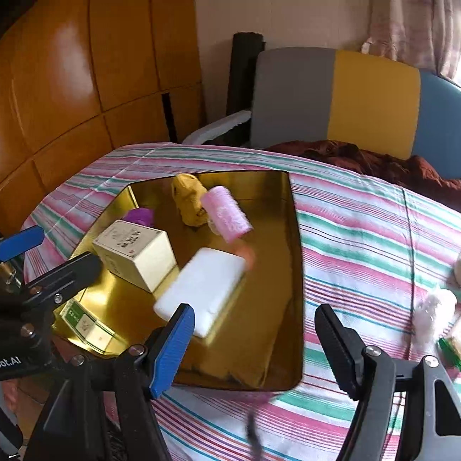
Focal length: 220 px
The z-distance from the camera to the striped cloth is 26.8 cm.
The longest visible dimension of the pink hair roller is 6.7 cm.
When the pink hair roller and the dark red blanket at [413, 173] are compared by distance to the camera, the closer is the pink hair roller.
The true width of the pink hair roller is 3.6 cm.
